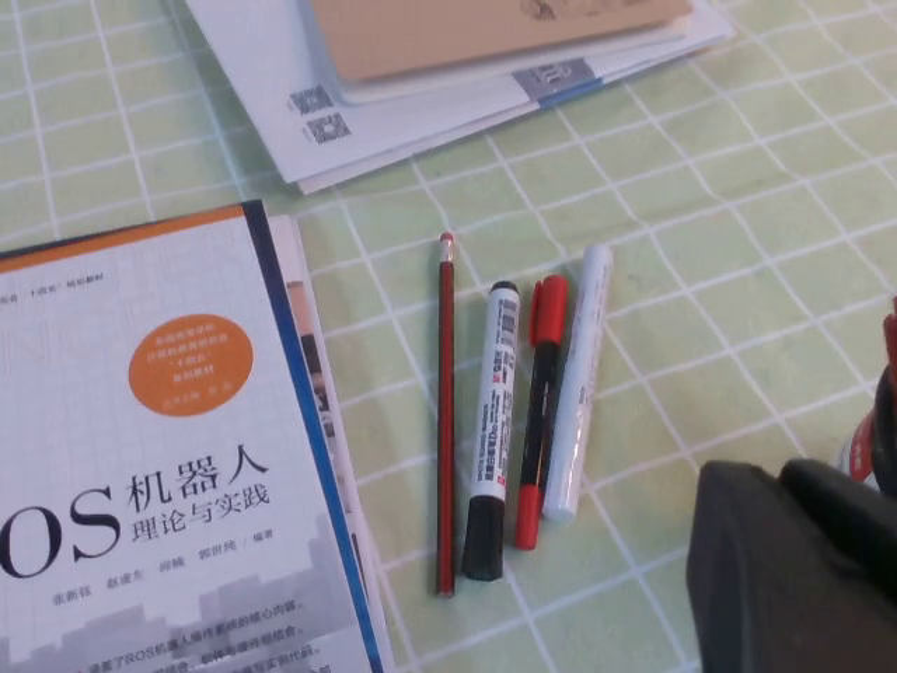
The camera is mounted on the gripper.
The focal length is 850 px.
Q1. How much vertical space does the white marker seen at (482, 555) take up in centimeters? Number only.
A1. 1.5

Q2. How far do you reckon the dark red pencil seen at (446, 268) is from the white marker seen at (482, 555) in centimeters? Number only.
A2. 15.2

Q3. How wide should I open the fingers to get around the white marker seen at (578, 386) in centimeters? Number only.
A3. 1.6

